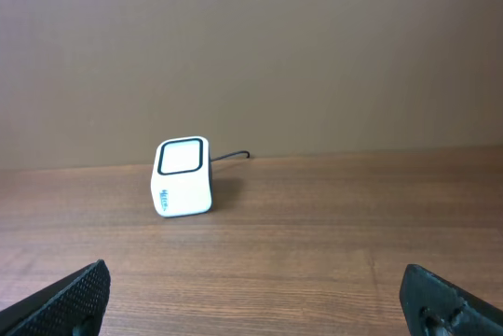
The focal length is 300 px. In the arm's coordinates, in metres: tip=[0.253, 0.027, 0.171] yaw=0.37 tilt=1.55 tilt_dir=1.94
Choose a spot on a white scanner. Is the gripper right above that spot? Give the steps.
White scanner: pixel (182, 175)
Where the gripper would land: below the image
Offset right in the image ≈ -0.126 m
Offset up in the image ≈ 0.335 m
Image right, in the arm's axes = (cos(yaw), sin(yaw)) = (cos(0.37), sin(0.37)) = (0.932, 0.362)
Image up, in the arm's axes = (-sin(yaw), cos(yaw)) = (-0.362, 0.932)
Move = offset right · image right + offset up · image up = -0.126 · (0.932, 0.362) + 0.335 · (-0.362, 0.932) = (-0.239, 0.267) m
New position = tip + move = (0.253, 0.027) + (-0.239, 0.267) = (0.014, 0.294) m
Length of the move = √((-0.239)² + 0.267²) = 0.358 m
Lined up (within 0.02 m)? 0.358 ≥ 0.02, so no
